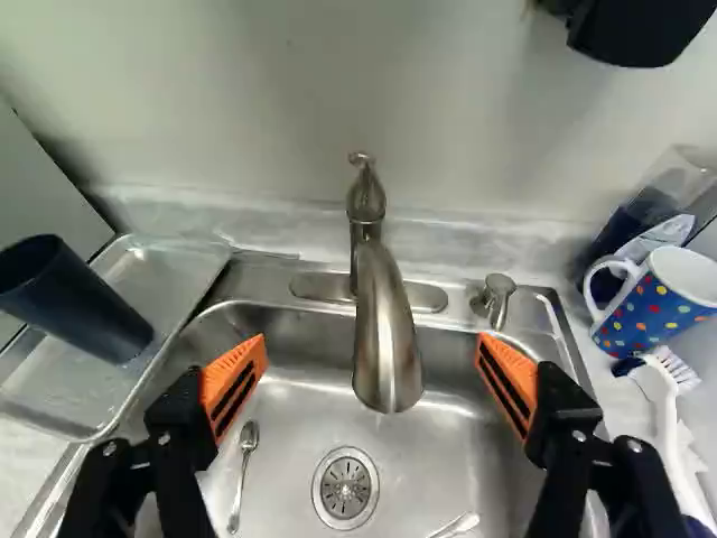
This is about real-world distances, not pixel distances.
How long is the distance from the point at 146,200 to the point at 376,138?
1.397 ft

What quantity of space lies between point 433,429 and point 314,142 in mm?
527

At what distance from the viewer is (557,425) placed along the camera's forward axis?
0.357ft

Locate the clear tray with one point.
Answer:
[185, 272]

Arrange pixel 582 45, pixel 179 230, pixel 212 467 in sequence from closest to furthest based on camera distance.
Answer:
pixel 582 45
pixel 212 467
pixel 179 230

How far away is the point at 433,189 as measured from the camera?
40.9 centimetres

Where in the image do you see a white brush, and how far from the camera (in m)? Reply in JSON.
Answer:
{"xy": [662, 421], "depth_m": 0.300}

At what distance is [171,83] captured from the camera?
1.130 ft

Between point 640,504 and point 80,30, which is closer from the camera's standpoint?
point 640,504

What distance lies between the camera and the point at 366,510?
0.434 metres

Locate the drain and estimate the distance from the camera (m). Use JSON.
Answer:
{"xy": [345, 488], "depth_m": 0.453}

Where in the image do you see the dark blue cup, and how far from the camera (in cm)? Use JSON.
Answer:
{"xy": [70, 297], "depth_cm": 28.2}

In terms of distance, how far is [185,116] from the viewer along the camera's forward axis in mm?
375

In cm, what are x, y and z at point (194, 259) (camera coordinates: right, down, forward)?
(-32.0, -3.7, 48.9)

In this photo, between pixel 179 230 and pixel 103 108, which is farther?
pixel 179 230

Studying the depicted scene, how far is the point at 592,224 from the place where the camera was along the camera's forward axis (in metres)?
0.409

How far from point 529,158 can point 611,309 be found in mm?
227

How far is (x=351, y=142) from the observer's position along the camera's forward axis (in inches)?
14.65

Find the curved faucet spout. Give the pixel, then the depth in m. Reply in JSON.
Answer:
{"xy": [387, 336], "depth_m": 0.178}

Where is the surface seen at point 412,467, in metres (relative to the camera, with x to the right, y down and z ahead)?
(0.077, 0.330, 0.466)

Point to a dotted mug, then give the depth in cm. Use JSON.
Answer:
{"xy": [658, 299], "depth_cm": 28.4}

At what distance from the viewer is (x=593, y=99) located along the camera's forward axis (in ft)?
0.963

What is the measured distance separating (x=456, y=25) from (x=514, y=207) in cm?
24.9
